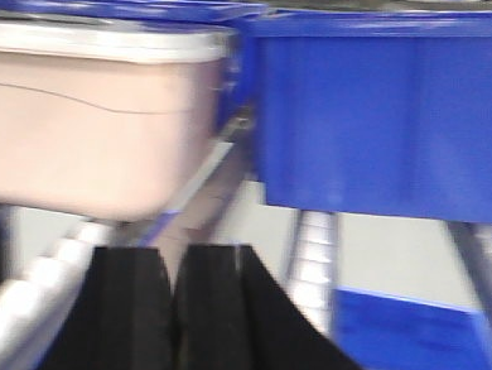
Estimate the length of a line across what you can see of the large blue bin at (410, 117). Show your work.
True size ~ 16.7 cm
Edges: (410, 14), (410, 215)
Apparent size = 215 - 14 = 201 px
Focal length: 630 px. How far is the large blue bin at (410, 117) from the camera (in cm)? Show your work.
Depth = focal length * true size / apparent size = 630 * 16.7 / 201 = 52.3 cm
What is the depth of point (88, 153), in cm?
47.6
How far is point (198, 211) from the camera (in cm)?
47.5
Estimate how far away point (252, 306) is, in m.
0.098
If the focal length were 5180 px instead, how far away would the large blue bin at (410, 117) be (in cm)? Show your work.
Depth = focal length * true size / apparent size = 5180 * 16.7 / 201 = 430.4 cm
